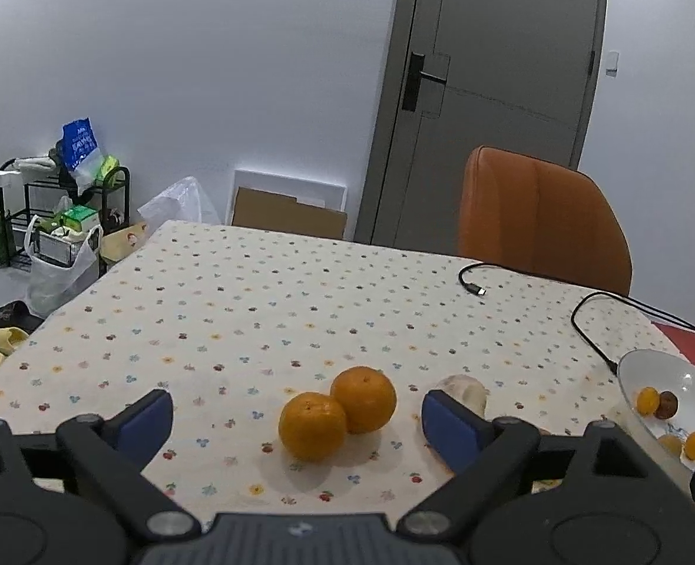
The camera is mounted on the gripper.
Estimate the camera's range to the bowl seen at (658, 370). Use cm. Digits only. 35.8
Estimate the true distance between the spot at pixel (81, 355) and the bowl seen at (658, 370). Use cm. Digits only. 51.6
Report the depth value at the spot at pixel (288, 483). Use cm. Digits only. 21.8
Who is nearer to the camera, the spot at pixel (265, 316) or the spot at pixel (81, 355)? spot at pixel (81, 355)
